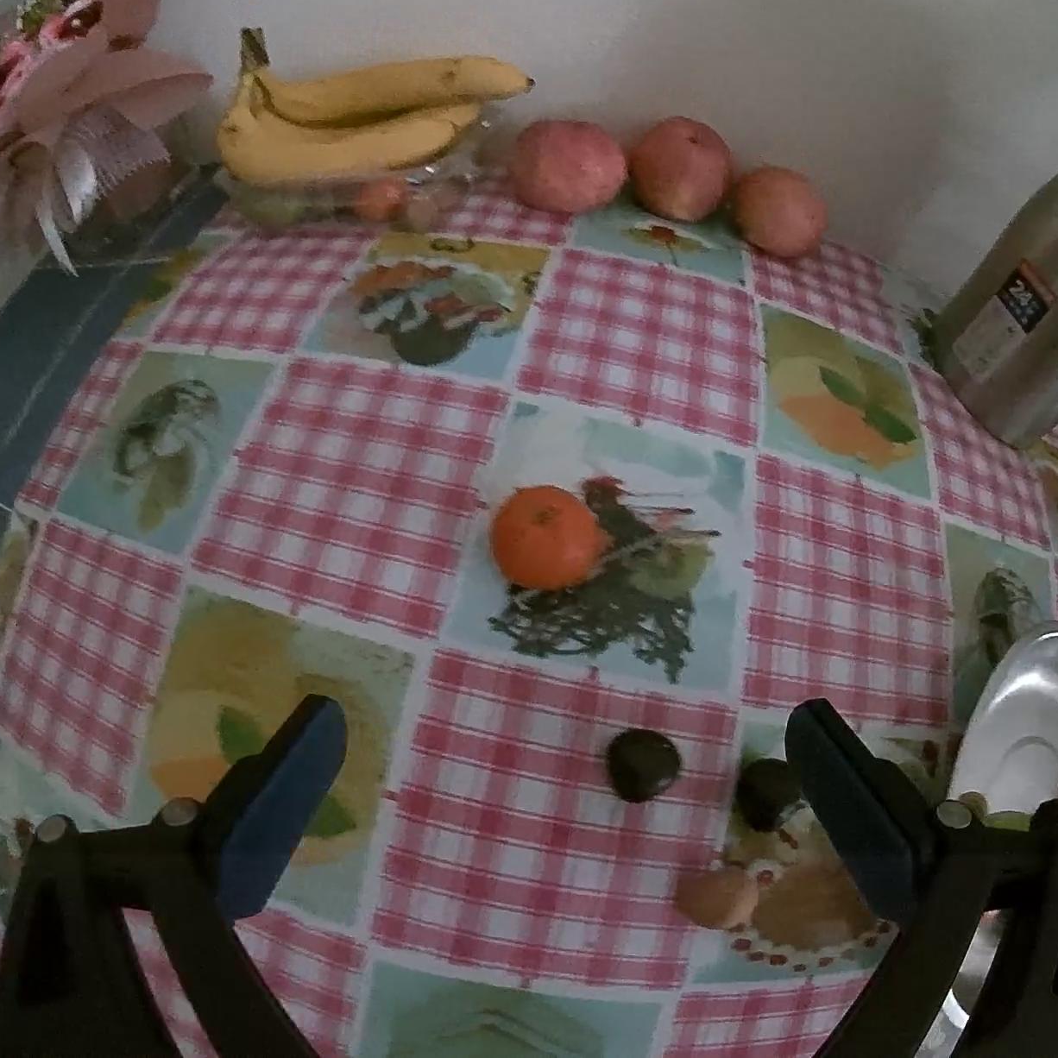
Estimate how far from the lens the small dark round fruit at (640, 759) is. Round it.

7 inches.

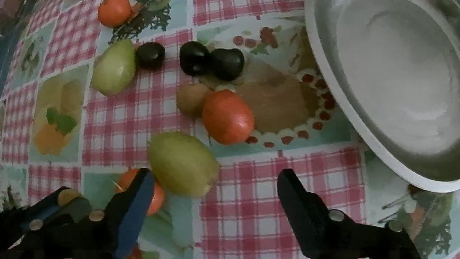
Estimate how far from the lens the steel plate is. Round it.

6 inches.

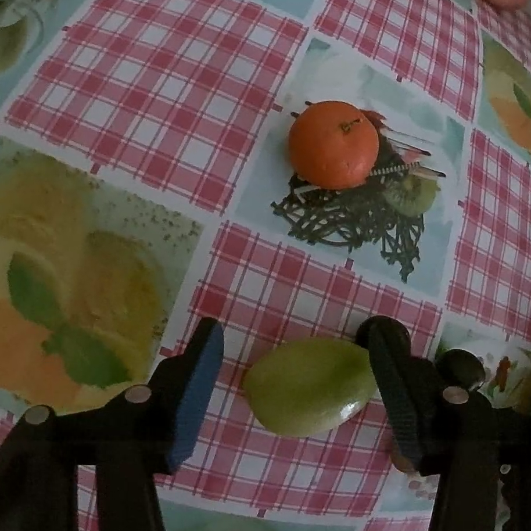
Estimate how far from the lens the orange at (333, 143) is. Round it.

6 inches.

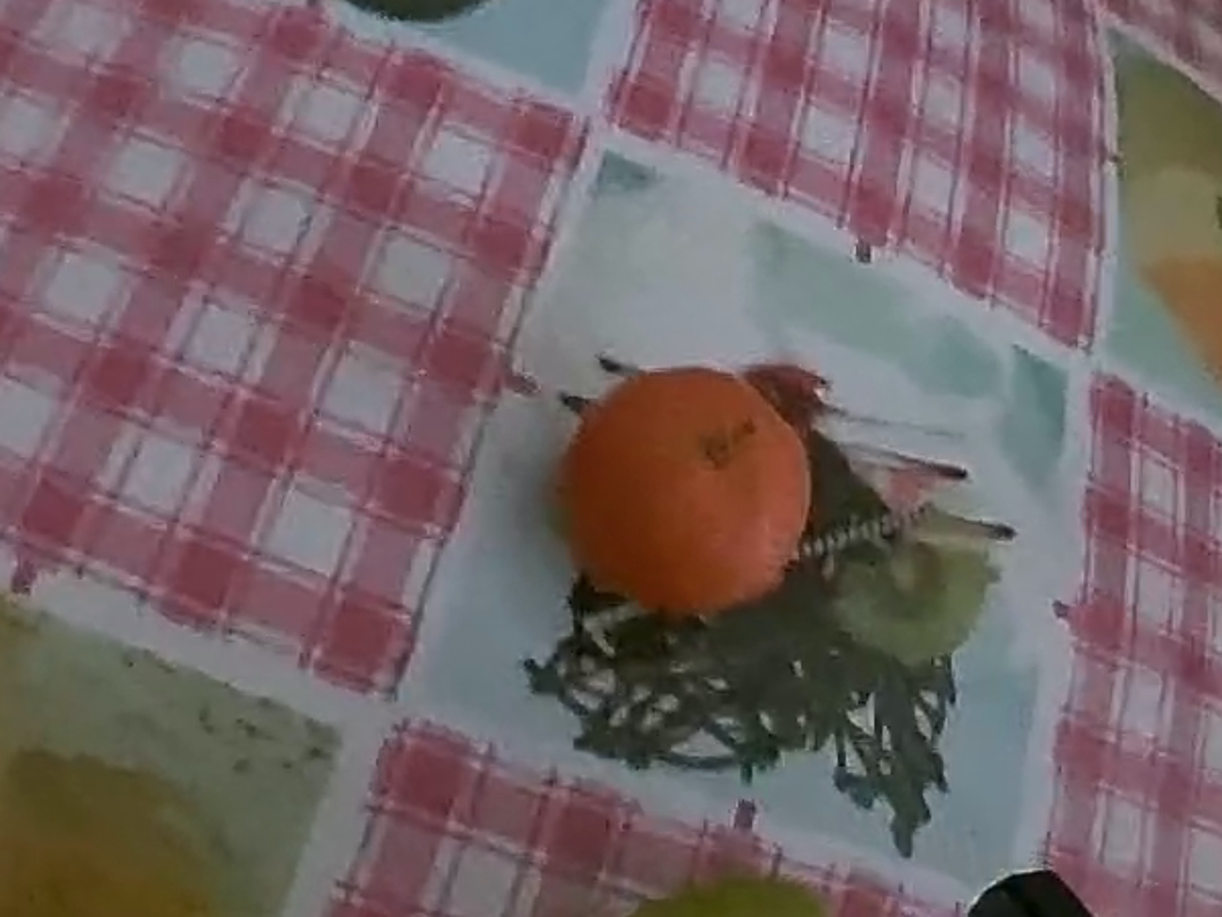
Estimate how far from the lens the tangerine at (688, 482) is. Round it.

7 inches.

